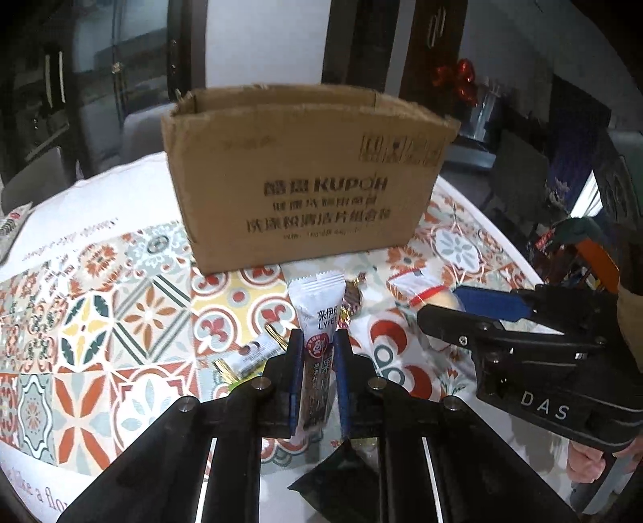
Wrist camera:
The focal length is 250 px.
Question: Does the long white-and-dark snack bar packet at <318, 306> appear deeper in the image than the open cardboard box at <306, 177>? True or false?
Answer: false

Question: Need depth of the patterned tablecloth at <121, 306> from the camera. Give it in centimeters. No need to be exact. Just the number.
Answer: 19

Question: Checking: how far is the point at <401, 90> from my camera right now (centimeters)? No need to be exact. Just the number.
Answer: 180

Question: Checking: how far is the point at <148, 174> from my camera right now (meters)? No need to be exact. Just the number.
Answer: 0.36

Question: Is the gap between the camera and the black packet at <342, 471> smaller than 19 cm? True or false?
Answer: true

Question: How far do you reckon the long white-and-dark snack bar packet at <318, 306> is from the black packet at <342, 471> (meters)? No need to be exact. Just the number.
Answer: 0.11

